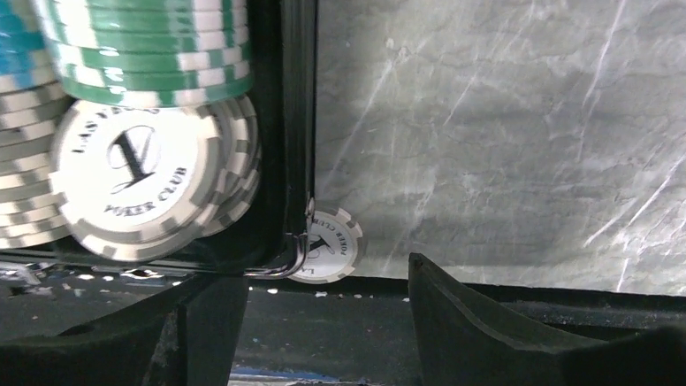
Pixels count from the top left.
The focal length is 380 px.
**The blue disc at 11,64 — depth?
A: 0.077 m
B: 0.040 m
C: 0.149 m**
A

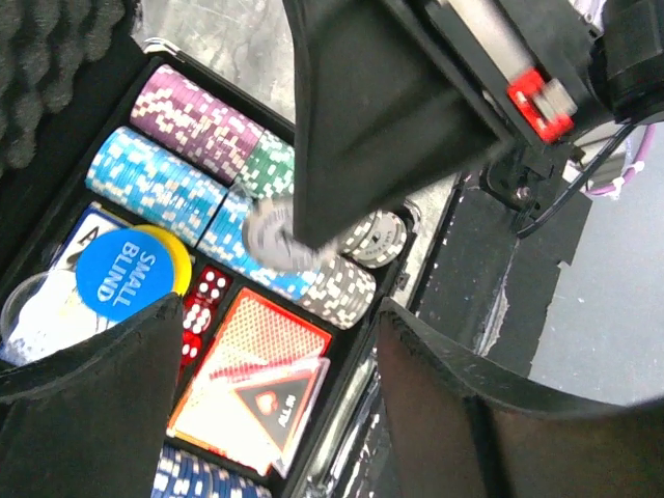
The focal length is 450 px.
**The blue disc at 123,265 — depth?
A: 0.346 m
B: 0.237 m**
B

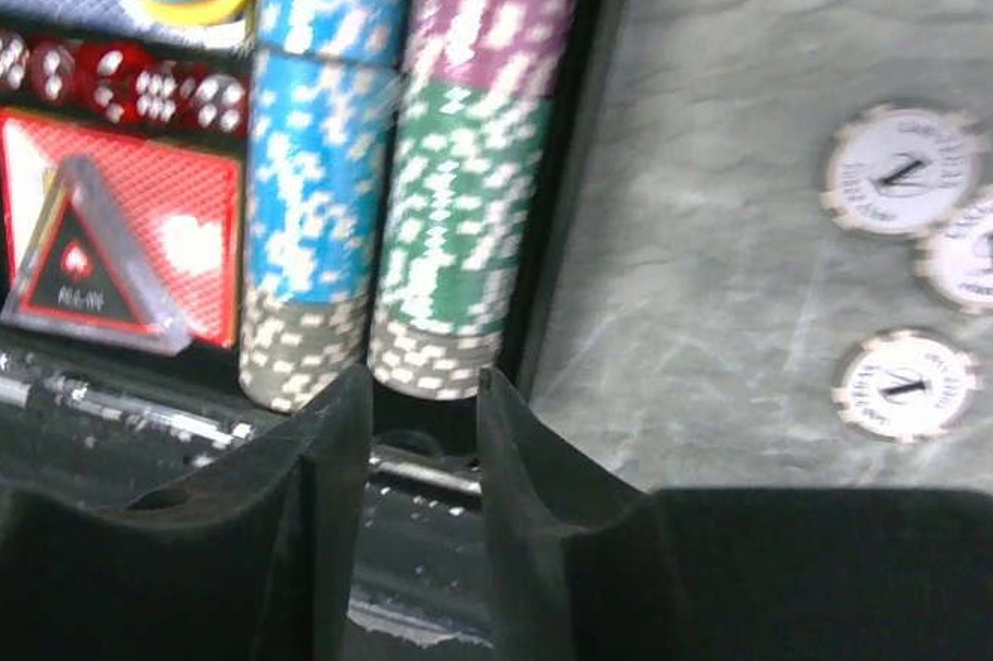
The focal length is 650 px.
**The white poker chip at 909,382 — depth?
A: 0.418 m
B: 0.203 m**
B

